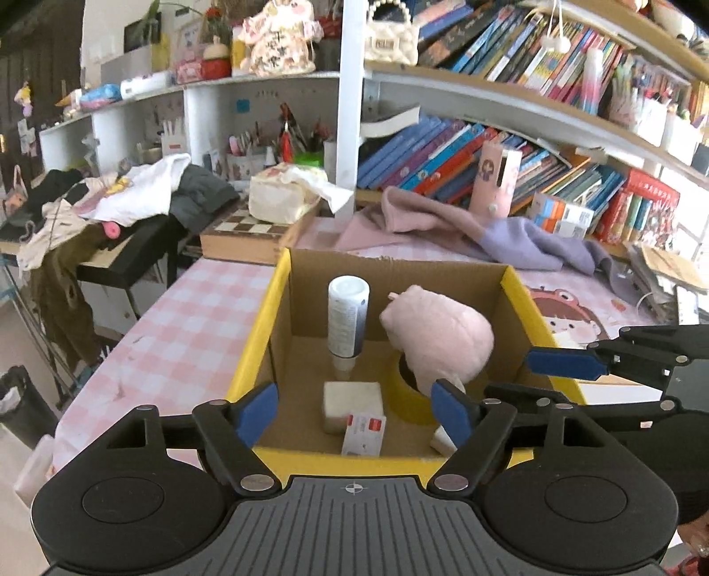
Question: camera to the point at <216, 293> distance pls
[cm] Number only.
Answer: 44.2

Question: How much distance separates the camera from the point at <577, 301>, in cm? Number only.
Answer: 49.3

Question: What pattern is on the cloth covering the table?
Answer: It has a pink and white checked pattern.

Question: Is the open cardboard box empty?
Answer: No, it has things in it

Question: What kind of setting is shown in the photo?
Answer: A cluttered room with bookshelves

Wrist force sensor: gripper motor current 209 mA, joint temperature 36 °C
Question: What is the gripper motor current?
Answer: 209 mA

Question: The point at <417, 47> is further than the box at <523, 290> by how much, in cm? Number only.
Answer: 20.8

Question: The point at <397, 306> — depth, in cm? Number only.
Answer: 29.3

